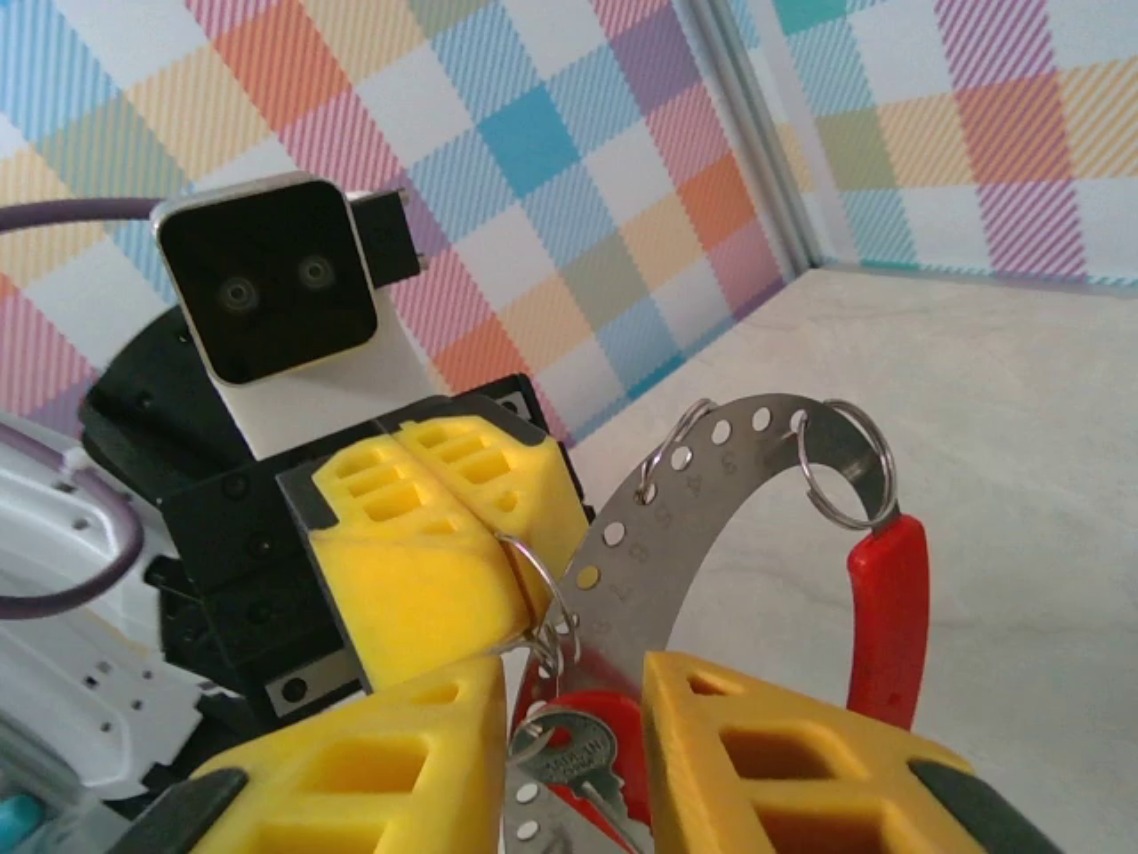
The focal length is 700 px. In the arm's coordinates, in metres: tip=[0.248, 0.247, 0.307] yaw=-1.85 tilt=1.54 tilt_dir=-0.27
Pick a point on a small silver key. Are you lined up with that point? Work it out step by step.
Small silver key: at (578, 764)
Where the gripper would land if it went straight down: below the picture
Error right in the picture ≈ -0.011 m
Error up in the picture ≈ 0.010 m
Picture right, in the arm's axes = (cos(yaw), sin(yaw)) = (cos(-1.85), sin(-1.85)) = (-0.276, -0.961)
Picture up, in the arm's axes = (-sin(yaw), cos(yaw)) = (0.961, -0.276)
Move = error right * picture right + error up * picture up = -0.011 * (-0.276, -0.961) + 0.010 * (0.961, -0.276) = (0.013, 0.008) m
New position = tip + move = (0.248, 0.247) + (0.013, 0.008) = (0.261, 0.255) m
Distance to move = sqrt(0.013^2 + 0.008^2) = 0.015 m
Lined up (within 0.02 m)? 0.015 < 0.02, so yes
